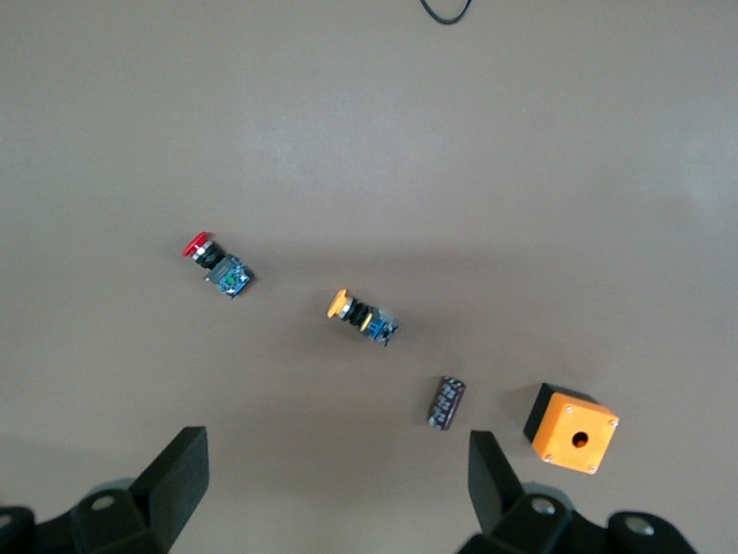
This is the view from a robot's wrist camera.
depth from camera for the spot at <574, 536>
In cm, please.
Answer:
10.0 cm.
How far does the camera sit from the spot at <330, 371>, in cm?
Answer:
56.8 cm.
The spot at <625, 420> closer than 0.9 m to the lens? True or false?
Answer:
True.
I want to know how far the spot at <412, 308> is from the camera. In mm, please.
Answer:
558 mm.
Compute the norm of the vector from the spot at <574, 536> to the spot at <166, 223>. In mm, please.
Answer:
526 mm.
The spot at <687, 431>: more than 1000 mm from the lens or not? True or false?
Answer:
False.
